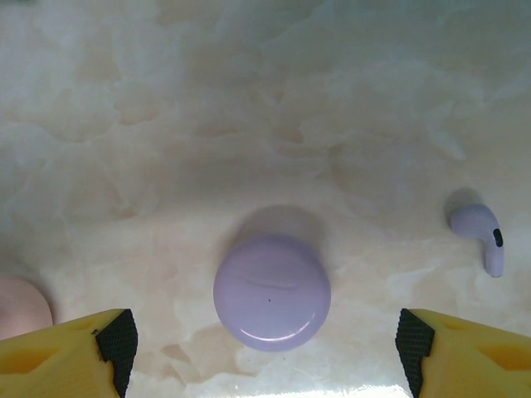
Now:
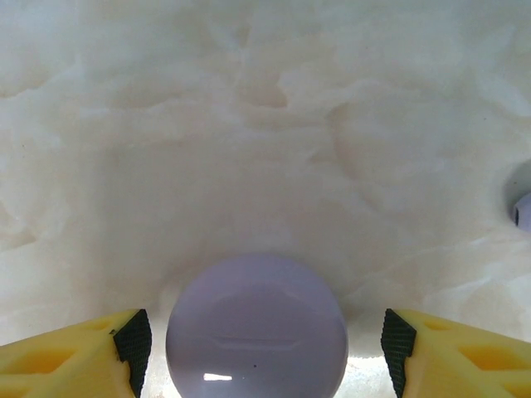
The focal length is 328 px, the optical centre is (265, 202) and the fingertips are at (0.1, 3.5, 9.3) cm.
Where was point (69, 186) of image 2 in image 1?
[160, 182]
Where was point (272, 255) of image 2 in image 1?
[285, 237]
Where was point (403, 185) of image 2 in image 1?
[377, 198]
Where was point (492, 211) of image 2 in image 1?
[437, 221]
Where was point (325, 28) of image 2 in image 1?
[330, 95]
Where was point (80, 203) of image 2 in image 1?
[166, 194]
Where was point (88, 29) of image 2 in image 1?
[184, 88]
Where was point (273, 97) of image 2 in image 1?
[295, 136]
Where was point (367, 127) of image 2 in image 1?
[355, 159]
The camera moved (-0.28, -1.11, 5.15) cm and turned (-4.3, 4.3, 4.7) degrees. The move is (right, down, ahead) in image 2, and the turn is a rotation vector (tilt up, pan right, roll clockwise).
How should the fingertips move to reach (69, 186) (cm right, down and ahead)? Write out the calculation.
Same point in image 1: (160, 182)
Lens distortion: small
Corrected for the turn = (160, 182) rotated by (4.3, -4.3, -4.7) degrees = (129, 166)
Parallax in x = 129 - 69 = 60 px
Pixels from centre = 129 - 265 = -136 px
Depth = (focal length × move right - pixels from centre × move ahead) / parallax = (328 × (-0.28) - (-136) × 5.15) / 60 = (-91.84 - (-700.4)) / 60 = 608.56 / 60 = 10.1 cm
Right of the camera = (x - centre x) × depth / focal length = (69 - 265) × 10.1 / 328 = -6.0 cm
Down from the camera = (y - centre y) × depth / focal length = (186 - 202) × 10.1 / 328 = -0.5 cm
Offset = (right, down, depth) - fingertips = (-6.0, -0.5, 10.1) - (0.1, 3.5, 9.3) = (-6.1, -4.0, 0.8) cm
Would closing now pinch that exact spot? no
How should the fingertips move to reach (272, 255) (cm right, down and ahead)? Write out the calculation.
Same point in image 1: (285, 237)
Lens distortion: small
Corrected for the turn = (285, 237) rotated by (4.3, -4.3, -4.7) degrees = (262, 211)
Parallax in y = 211 - 255 = -44 px
Pixels from centre = 211 - 202 = 9 px
Depth = (focal length × move down - pixels from centre × move ahead) / parallax = (328 × (-1.11) - 9 × 5.15) / (-44) = (-364.08 - 46.35) / (-44) = -410.43 / (-44) = 9.3 cm
Right of the camera = (x - centre x) × depth / focal length = (272 - 265) × 9.3 / 328 = 0.2 cm
Down from the camera = (y - centre y) × depth / focal length = (255 - 202) × 9.3 / 328 = 1.5 cm
Offset = (right, down, depth) - fingertips = (0.2, 1.5, 9.3) - (0.1, 3.5, 9.3) = (0.1, -2.0, 0.0) cm
Would closing now pinch that exact spot? no
